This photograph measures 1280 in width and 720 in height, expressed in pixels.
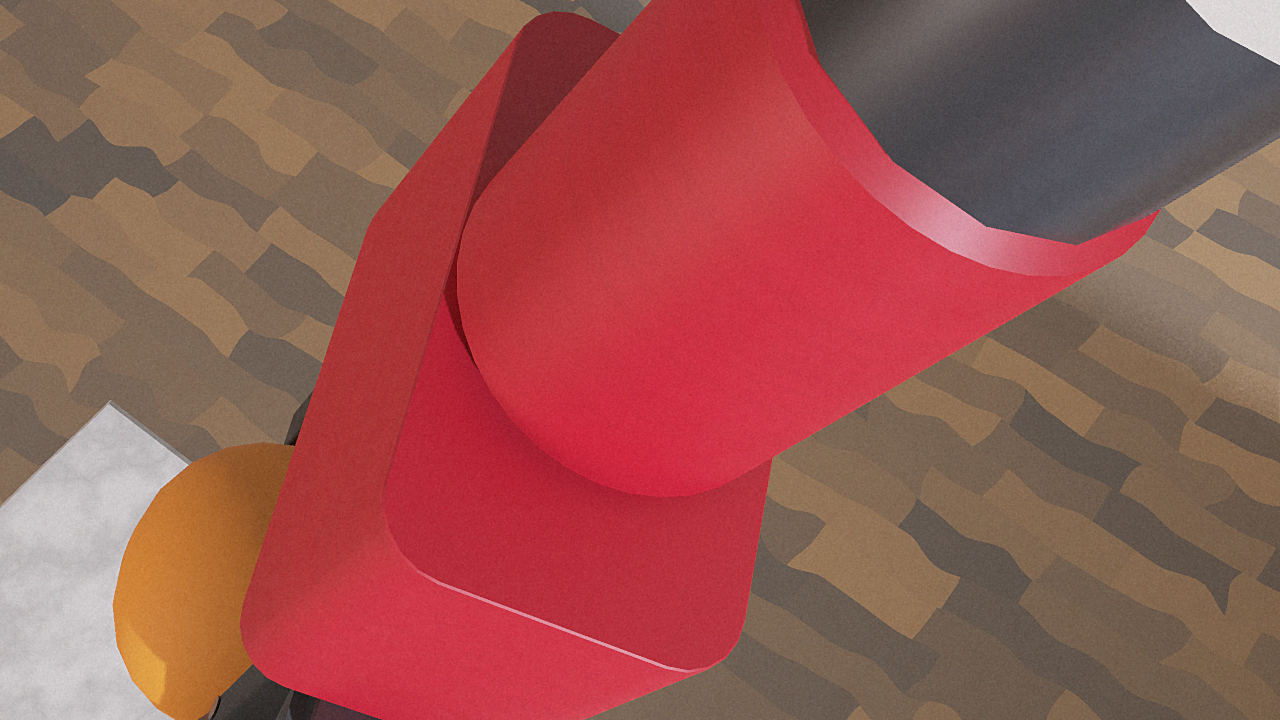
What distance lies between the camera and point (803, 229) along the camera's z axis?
6.05 inches

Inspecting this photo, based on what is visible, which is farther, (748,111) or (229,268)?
(229,268)

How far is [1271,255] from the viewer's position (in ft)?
5.550

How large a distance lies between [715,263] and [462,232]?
0.193 feet

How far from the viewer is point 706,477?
0.204 m

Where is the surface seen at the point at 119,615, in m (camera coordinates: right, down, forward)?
(-0.104, 0.051, 0.330)

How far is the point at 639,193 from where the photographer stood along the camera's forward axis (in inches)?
6.61

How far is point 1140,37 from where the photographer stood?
12.5 centimetres

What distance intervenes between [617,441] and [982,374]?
4.808 feet

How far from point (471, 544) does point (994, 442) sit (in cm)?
143.4

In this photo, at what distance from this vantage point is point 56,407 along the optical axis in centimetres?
159.5

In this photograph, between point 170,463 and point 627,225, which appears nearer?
point 627,225

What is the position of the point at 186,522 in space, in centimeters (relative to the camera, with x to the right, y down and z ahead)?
(-8.9, 3.2, 32.3)

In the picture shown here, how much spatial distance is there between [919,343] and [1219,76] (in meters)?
0.048

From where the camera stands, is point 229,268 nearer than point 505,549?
No

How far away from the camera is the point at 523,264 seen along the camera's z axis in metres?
0.190

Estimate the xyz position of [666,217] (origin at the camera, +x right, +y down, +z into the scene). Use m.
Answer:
(0.003, -0.014, 0.166)

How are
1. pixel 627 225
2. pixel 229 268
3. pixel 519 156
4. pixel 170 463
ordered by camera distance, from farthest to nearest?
pixel 229 268 > pixel 170 463 > pixel 519 156 > pixel 627 225

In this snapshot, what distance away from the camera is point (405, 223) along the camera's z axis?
25.0cm

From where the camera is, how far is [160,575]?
1.050 ft

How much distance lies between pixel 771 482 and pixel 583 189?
1.397 meters

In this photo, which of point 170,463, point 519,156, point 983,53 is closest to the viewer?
point 983,53

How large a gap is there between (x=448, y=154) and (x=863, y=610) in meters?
1.306
